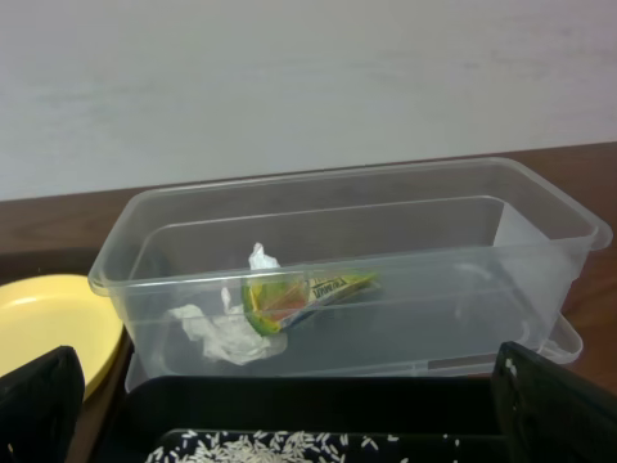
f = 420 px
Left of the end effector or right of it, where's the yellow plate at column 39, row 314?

left

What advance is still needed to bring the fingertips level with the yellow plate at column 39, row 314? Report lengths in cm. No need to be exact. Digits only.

24

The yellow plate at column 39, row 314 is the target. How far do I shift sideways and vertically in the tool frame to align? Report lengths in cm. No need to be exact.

left 22 and down 16

